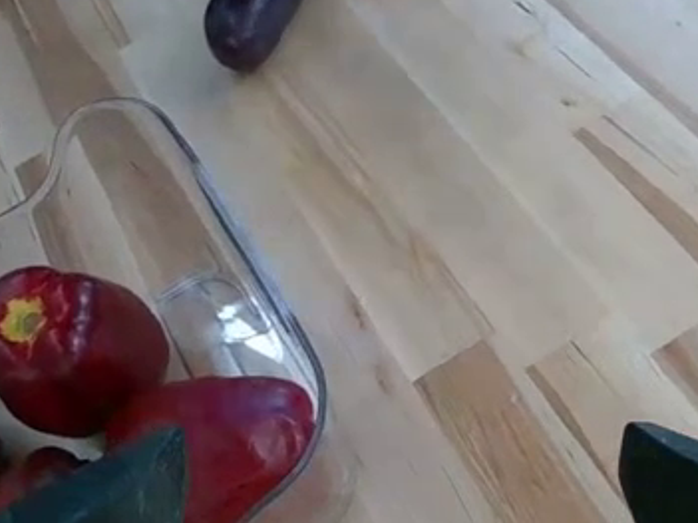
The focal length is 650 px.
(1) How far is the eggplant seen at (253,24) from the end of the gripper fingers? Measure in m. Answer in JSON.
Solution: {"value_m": 0.326}
